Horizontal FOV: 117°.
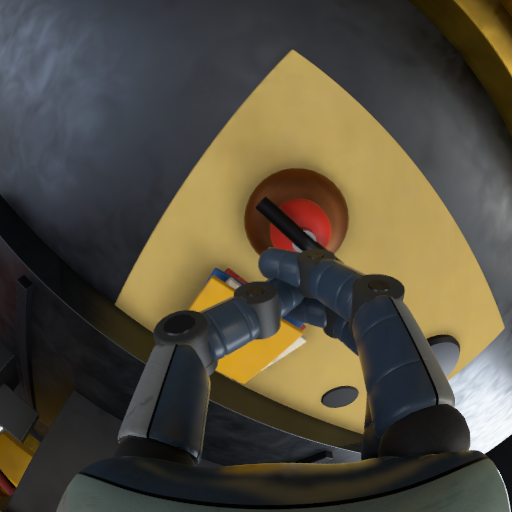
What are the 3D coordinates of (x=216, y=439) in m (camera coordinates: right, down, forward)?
(-0.074, 0.342, 0.375)

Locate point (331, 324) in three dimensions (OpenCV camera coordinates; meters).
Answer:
(0.034, 0.031, 0.107)

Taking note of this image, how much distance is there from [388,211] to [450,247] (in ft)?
0.375

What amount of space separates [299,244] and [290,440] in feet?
1.245

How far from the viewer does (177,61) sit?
0.658 ft

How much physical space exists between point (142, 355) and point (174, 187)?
0.226 metres

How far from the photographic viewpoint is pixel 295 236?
7.61 inches

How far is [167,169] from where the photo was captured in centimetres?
25.1

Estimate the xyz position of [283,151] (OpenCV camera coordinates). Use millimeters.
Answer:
(27, -104, 234)

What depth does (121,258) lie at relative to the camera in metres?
0.299

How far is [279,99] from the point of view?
212 mm

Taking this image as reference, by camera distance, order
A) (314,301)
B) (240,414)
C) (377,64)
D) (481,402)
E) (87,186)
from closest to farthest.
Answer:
1. (314,301)
2. (377,64)
3. (87,186)
4. (240,414)
5. (481,402)

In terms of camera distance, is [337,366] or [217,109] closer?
[217,109]

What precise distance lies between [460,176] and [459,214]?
1.95 inches

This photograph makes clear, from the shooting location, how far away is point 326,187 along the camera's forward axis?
22.6cm

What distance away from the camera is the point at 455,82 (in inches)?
7.03

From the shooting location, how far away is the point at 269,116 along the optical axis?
0.220m

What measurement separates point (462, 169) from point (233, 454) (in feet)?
2.058

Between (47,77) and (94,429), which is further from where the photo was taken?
(94,429)

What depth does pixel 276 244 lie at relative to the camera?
222mm

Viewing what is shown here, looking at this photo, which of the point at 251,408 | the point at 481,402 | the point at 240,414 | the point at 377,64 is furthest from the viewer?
the point at 481,402

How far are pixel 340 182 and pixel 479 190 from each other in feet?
0.678
